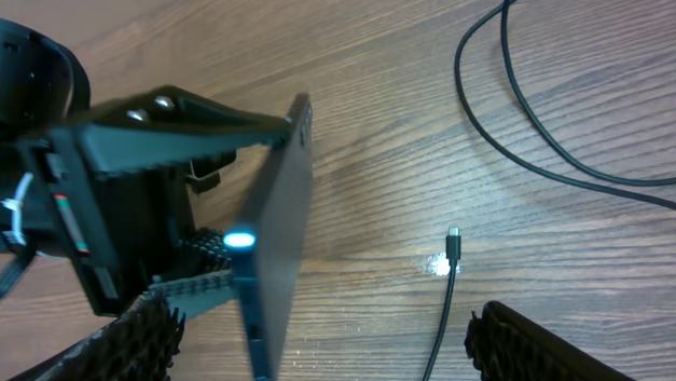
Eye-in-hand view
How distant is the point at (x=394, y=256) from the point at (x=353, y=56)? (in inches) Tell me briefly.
Roughly 8.2 inches in a straight line.
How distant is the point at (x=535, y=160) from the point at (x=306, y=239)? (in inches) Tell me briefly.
Roughly 8.5 inches in a straight line.
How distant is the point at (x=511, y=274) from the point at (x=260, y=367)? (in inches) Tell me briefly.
Roughly 9.2 inches in a straight line.
